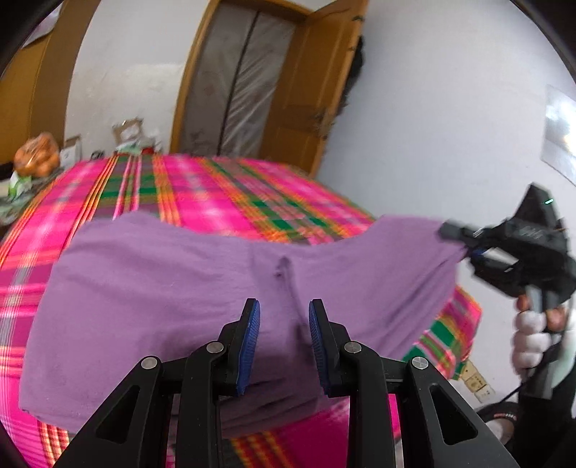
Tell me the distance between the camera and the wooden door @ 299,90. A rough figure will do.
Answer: Roughly 1282 millimeters from the viewpoint.
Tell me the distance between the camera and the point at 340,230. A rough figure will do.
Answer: Roughly 391 millimeters from the viewpoint.
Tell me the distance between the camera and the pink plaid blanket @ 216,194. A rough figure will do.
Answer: Roughly 387 millimeters from the viewpoint.
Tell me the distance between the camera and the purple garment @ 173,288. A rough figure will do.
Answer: Roughly 154 millimeters from the viewpoint.
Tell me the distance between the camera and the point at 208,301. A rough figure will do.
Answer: Roughly 154 millimeters from the viewpoint.
